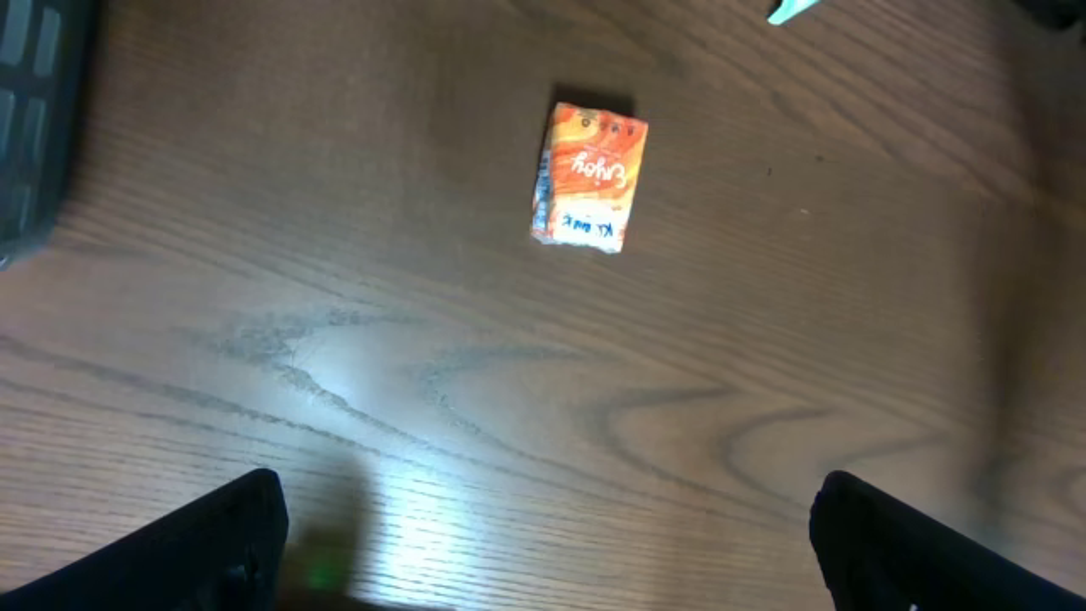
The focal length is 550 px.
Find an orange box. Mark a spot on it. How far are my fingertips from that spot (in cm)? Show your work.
Where the fingertips would meet: pixel (541, 501), depth ≈ 9.5 cm
Orange box: pixel (594, 146), depth ≈ 29.8 cm
Forward = object depth − fingertip depth = 29.8 − 9.5 = 20.3 cm
Right of the fingertips ≈ 2.7 cm
Down from the fingertips ≈ -12.0 cm
Total distance = √(forward² + right² + down²) = √(20.3² + 2.7² + (-12.0)²) = 23.7 cm
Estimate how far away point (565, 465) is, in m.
0.361
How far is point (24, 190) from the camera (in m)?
0.238
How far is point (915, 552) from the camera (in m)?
0.069
